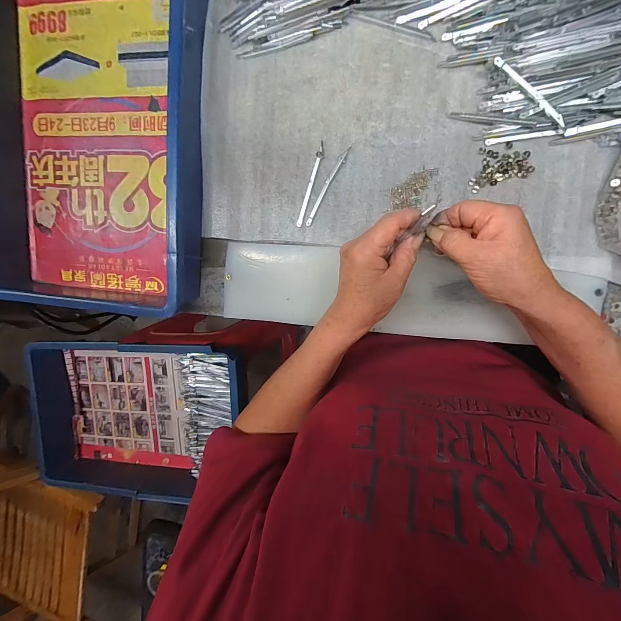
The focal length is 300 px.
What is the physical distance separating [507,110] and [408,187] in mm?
114

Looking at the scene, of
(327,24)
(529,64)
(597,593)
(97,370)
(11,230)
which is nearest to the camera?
(597,593)

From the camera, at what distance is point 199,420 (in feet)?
1.77

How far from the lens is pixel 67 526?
0.80 meters

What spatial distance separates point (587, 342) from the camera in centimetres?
23.1

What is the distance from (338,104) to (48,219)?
0.40 metres

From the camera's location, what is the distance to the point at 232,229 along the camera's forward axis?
0.36 meters

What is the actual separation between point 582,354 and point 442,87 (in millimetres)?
287

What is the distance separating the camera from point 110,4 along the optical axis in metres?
0.35

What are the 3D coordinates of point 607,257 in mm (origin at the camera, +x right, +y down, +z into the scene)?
(289, -51, 297)

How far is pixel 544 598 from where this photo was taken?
14.1cm

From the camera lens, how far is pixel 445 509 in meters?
0.18

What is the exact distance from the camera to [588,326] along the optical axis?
0.743ft

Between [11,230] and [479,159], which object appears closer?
[479,159]

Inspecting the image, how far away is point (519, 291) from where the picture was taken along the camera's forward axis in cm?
23.4

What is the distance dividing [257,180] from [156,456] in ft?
1.85

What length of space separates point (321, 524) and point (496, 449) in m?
0.13

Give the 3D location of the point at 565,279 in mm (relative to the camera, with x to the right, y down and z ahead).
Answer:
(257, -31, 307)

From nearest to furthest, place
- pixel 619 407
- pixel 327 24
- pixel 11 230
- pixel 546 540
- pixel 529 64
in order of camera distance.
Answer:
pixel 546 540, pixel 619 407, pixel 529 64, pixel 327 24, pixel 11 230

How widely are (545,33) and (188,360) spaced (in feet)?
1.88

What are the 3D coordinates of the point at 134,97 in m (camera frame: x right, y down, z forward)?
(-0.212, -0.257, 0.366)

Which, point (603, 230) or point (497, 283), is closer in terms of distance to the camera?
point (497, 283)

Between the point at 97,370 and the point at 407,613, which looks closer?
the point at 407,613
